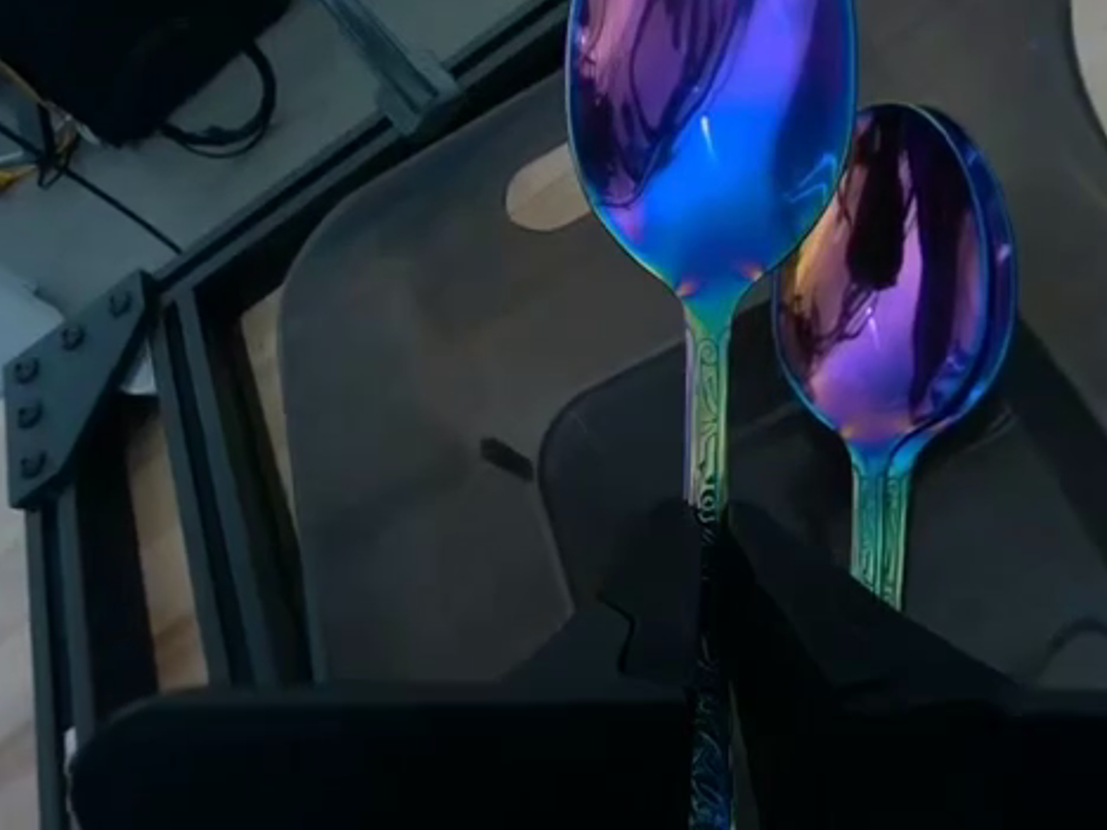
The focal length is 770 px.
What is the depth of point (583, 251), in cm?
22.2
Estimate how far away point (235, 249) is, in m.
0.25
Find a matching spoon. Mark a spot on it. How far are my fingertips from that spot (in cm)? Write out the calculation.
Where the fingertips would meet: at (719, 545), depth ≈ 11.0 cm
Matching spoon: at (904, 299), depth ≈ 13.9 cm
Ahead = object depth − fingertip depth = 13.9 − 11.0 = 2.9 cm
Right of the fingertips ≈ 3.6 cm
Down from the fingertips ≈ -4.0 cm
Total distance = √(ahead² + right² + down²) = √(2.9² + 3.6² + (-4.0)²) = 6.1 cm
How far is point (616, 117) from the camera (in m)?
0.11
